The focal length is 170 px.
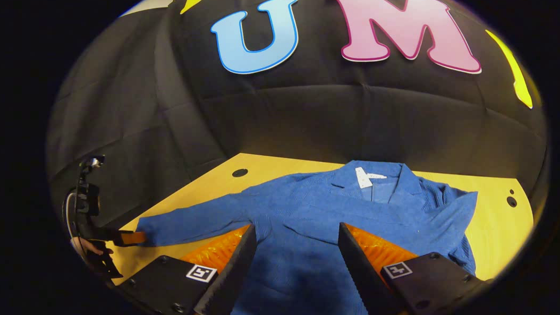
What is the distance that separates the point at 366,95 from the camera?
1.128 ft

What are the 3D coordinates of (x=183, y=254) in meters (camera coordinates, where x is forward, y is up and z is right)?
(0.237, -0.206, -0.193)

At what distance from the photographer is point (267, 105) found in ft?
1.665

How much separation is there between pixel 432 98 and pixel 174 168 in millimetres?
1052

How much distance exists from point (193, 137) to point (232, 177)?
0.372 meters

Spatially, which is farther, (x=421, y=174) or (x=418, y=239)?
(x=421, y=174)

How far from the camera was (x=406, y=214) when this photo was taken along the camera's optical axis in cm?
23.5

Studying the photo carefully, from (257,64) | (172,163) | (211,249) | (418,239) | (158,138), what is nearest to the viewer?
(211,249)

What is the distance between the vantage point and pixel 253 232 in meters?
0.138

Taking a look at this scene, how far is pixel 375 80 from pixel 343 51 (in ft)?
0.362

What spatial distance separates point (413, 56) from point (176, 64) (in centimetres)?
83.8

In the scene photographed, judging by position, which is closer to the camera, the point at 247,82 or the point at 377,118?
the point at 377,118

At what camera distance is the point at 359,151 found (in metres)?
0.439

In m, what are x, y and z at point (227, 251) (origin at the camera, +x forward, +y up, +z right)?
(0.096, -0.072, -0.038)

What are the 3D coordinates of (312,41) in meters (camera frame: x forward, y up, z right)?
(0.327, 0.333, 0.073)

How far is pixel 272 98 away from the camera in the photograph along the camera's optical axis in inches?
19.03

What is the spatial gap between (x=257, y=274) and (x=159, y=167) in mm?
829

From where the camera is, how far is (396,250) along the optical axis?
2.98 inches

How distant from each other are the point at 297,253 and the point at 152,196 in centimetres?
99.3

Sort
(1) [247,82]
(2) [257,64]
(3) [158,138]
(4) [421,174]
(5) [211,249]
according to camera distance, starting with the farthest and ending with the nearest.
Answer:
1. (3) [158,138]
2. (1) [247,82]
3. (2) [257,64]
4. (4) [421,174]
5. (5) [211,249]

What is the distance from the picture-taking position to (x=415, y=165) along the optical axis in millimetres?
360

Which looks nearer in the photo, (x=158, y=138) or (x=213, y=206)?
(x=213, y=206)

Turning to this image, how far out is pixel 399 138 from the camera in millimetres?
353
